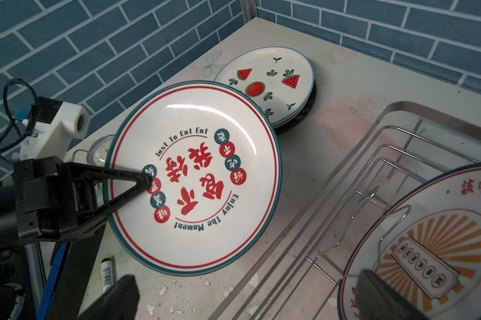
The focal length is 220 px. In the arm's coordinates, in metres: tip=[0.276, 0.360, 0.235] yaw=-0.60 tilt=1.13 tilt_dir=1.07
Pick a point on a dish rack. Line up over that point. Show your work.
Dish rack: pixel (283, 309)
Spot straight below the gripper: (280, 319)
Offset right in the picture ≈ 0.005 m
Offset up in the picture ≈ 0.009 m
Picture right, in the arm's axes = (cos(yaw), sin(yaw)) = (cos(-0.60), sin(-0.60)) = (0.825, -0.565)
Picture up, in the arm's axes = (-sin(yaw), cos(yaw)) = (0.565, 0.825)
Move = offset right * picture right + offset up * picture up = 0.005 * (0.825, -0.565) + 0.009 * (0.565, 0.825) = (0.009, 0.005) m
Target = tip + move = (0.276, 0.360) + (0.009, 0.005) = (0.285, 0.365) m
Distance to move = sqrt(0.009^2 + 0.005^2) = 0.010 m
Lined up before moving (within 0.02 m)? 0.010 < 0.02, so yes
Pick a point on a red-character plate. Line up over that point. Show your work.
Red-character plate: pixel (197, 136)
Spot straight below the gripper: (280, 319)
Offset right in the picture ≈ -0.072 m
Offset up in the picture ≈ 0.167 m
Picture right, in the arm's axes = (cos(yaw), sin(yaw)) = (cos(-0.60), sin(-0.60)) = (0.825, -0.565)
Picture up, in the arm's axes = (-sin(yaw), cos(yaw)) = (0.565, 0.825)
Move = offset right * picture right + offset up * picture up = -0.072 * (0.825, -0.565) + 0.167 * (0.565, 0.825) = (0.035, 0.178) m
Target = tip + move = (0.276, 0.360) + (0.035, 0.178) = (0.311, 0.538) m
Distance to move = sqrt(0.035^2 + 0.178^2) = 0.181 m
Lined up before moving (within 0.02 m)? 0.181 >= 0.02, so no
